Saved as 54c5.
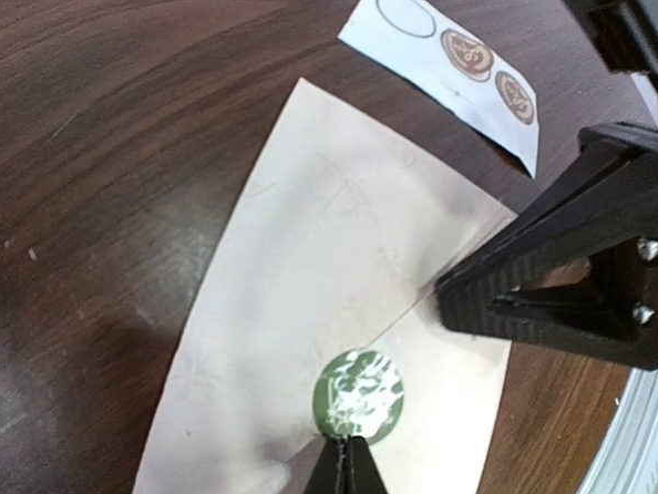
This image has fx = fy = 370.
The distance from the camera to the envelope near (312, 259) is 4.2in.
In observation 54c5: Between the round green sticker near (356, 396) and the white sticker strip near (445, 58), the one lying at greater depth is the white sticker strip.
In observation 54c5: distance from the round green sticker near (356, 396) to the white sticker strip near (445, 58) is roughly 5.8in
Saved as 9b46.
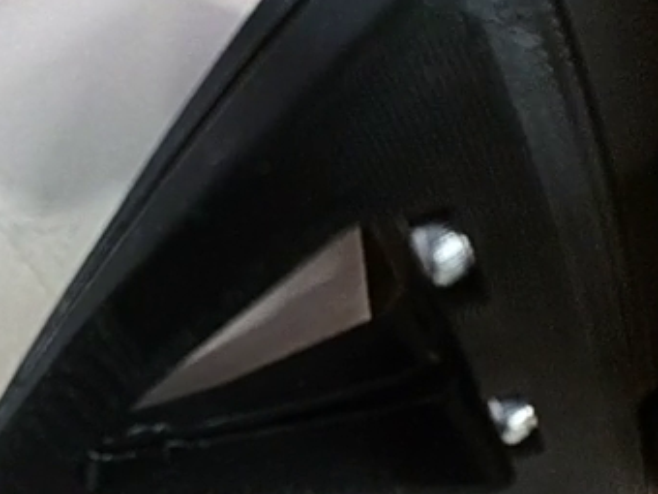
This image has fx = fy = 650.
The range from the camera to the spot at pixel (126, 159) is 4.1in.
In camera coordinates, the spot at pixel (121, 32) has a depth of 4.3in.
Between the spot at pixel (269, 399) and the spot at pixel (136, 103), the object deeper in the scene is the spot at pixel (136, 103).
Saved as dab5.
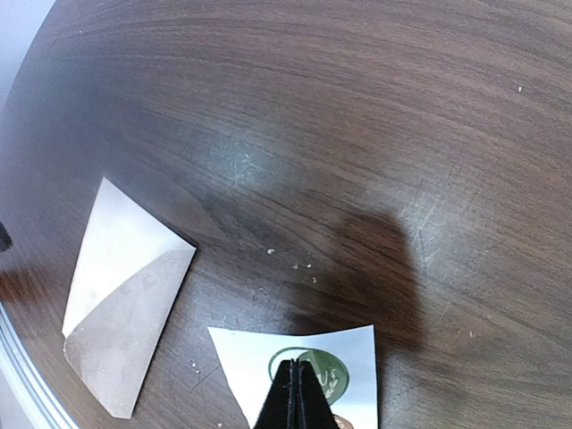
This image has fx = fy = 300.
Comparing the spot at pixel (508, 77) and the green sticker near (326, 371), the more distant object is the spot at pixel (508, 77).
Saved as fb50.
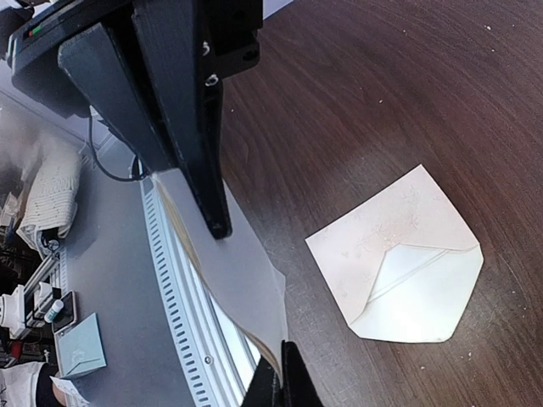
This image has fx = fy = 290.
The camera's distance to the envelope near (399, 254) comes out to 10.9in.
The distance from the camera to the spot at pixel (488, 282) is 8.9in.
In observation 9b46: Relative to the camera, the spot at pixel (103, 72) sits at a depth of 4.1in.
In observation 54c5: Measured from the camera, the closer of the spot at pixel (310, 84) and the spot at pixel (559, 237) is the spot at pixel (559, 237).
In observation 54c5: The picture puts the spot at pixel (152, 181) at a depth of 3.6in.
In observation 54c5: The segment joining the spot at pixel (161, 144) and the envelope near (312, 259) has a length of 2.1in.
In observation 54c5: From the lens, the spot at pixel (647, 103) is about 14.2in away.
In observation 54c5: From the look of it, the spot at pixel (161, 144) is 3.7in from the camera.
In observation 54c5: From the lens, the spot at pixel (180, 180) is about 3.8in away.
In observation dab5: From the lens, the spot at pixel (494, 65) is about 5.0in away.
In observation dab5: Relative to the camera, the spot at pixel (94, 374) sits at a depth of 5.9in.
